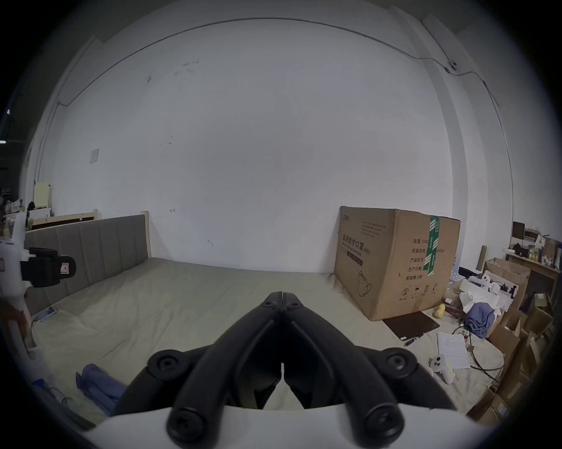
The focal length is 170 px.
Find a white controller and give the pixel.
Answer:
[443,368]

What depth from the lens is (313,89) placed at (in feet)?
3.369

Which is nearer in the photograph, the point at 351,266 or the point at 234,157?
the point at 351,266

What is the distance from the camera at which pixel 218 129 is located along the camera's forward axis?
1055 mm

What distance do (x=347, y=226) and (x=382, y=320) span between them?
0.606 metres

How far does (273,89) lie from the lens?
1.023m

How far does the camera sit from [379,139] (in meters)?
1.085

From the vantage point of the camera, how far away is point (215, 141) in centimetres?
106.7

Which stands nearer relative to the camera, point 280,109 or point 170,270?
point 170,270

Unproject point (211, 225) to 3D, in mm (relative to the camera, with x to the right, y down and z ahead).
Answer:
(-500, 4, 1142)

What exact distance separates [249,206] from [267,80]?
104.7 cm

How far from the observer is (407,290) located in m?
0.574

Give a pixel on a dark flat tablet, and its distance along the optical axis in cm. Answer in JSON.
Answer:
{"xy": [411, 324], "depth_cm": 50.5}

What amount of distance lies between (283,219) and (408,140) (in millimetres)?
1343

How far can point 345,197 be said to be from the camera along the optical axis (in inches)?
45.01

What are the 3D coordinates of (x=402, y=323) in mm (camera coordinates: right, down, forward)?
(551, 447, 530)

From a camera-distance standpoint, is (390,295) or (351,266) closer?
(390,295)

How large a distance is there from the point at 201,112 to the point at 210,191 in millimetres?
677

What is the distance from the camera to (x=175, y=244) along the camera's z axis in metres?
1.149
